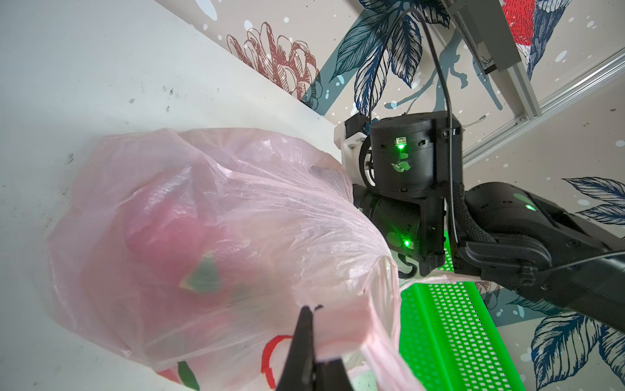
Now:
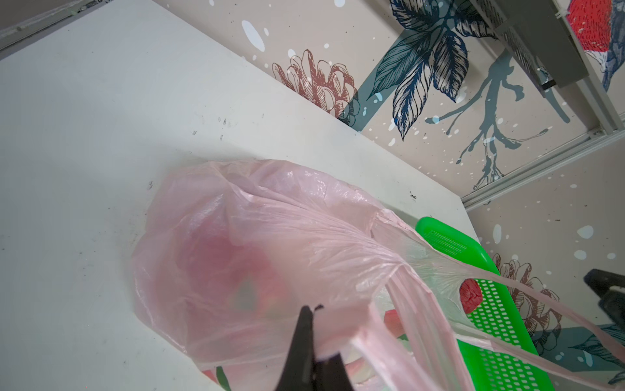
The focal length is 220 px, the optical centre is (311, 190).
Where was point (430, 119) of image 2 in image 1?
[388, 104]
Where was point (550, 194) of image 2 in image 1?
[488, 173]
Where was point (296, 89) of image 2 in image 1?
[254, 66]
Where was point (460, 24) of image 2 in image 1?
[415, 9]
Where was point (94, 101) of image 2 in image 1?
out of view
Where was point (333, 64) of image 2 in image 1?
[294, 41]
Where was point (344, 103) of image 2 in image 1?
[306, 84]
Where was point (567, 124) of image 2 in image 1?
[500, 111]
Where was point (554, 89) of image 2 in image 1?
[490, 77]
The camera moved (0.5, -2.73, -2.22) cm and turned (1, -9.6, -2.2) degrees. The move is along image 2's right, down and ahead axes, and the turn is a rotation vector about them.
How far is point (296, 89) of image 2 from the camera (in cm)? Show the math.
In image 1: (254, 66)
Lens distortion: small, but non-square pixels can throw off triangulation
Depth by eye ≈ 59.0 cm
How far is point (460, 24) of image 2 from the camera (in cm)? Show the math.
In image 1: (415, 9)
Lens distortion: small, but non-square pixels can throw off triangulation
Depth by eye ≈ 48.3 cm
